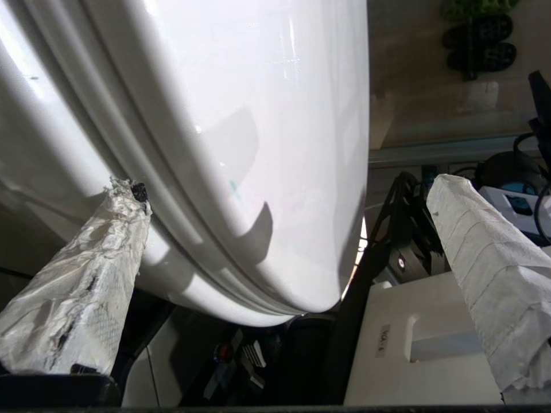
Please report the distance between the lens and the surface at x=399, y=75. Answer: About 157.7cm from the camera.
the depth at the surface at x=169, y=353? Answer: 40.5cm, roughly.
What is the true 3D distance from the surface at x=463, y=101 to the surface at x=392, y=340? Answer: Just about 142.1cm.
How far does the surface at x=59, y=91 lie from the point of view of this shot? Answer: Its depth is about 11.1cm.
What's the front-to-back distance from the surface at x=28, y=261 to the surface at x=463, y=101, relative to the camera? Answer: Roughly 102.3cm.
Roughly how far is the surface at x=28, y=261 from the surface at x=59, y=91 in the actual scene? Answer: Around 48.8cm, point to point.
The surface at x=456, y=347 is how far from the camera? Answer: Its depth is about 32.6cm.
